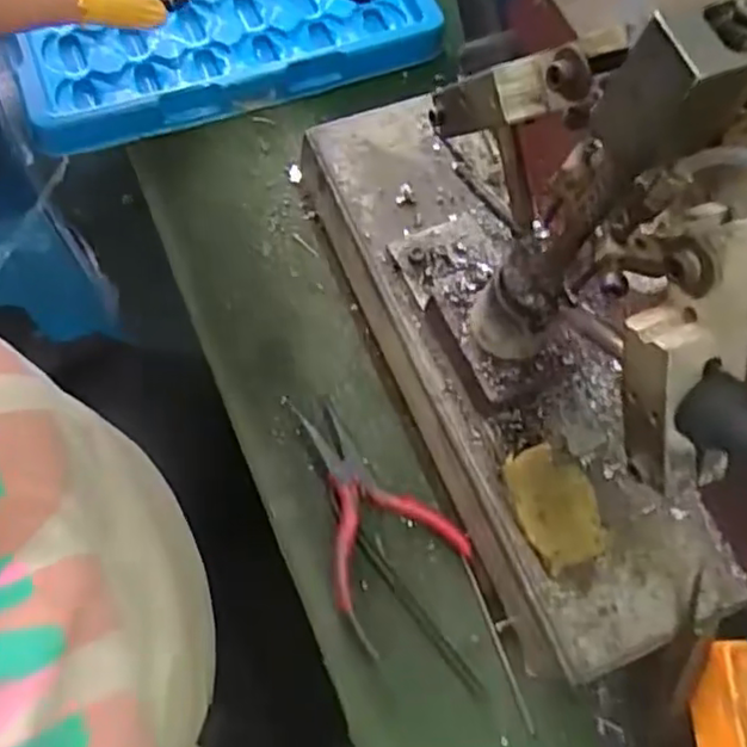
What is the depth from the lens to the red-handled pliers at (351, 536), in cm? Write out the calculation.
Opposite edges: (292, 406), (479, 692)
Real size across the view ~ 17.0 cm
Apparent size = sqrt((479 - 292)**2 + (692 - 406)**2) = 342 px
Focal length ~ 750 px
Distance from the camera = focal length * real size / apparent size = 750 * 17.0 / 342 = 37.3 cm
